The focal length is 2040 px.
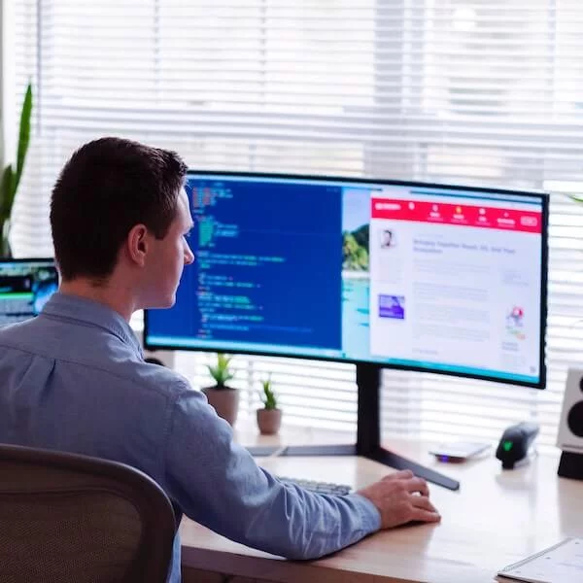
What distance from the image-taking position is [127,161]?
9.63ft

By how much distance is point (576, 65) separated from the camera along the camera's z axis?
4.68 m

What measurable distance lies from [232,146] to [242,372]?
1.96 ft

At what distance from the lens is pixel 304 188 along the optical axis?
4116 millimetres

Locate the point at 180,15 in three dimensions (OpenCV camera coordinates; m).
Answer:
(-0.29, -0.72, 5.36)

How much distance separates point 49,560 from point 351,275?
1719mm

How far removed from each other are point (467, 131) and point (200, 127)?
821 millimetres

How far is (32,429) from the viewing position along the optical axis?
110 inches

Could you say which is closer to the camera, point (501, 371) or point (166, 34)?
point (501, 371)

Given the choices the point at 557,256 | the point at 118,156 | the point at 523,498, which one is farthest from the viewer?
the point at 557,256

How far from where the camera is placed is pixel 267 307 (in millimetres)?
4237

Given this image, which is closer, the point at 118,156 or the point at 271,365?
the point at 118,156

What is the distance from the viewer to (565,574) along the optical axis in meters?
3.01

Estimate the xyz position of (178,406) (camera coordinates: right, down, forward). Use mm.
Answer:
(-154, 157, 2788)

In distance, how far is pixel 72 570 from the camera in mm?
2495

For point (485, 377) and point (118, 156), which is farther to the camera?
point (485, 377)

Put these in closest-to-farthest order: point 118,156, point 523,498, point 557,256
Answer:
point 118,156 → point 523,498 → point 557,256

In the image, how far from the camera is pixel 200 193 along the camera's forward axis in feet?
13.9

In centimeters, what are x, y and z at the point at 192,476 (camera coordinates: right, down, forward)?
(-14, 26, 283)

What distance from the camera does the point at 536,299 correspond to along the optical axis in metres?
3.87

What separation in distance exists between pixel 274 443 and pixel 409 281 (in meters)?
0.57

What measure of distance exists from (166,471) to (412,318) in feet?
4.29

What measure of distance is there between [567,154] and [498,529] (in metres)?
1.46
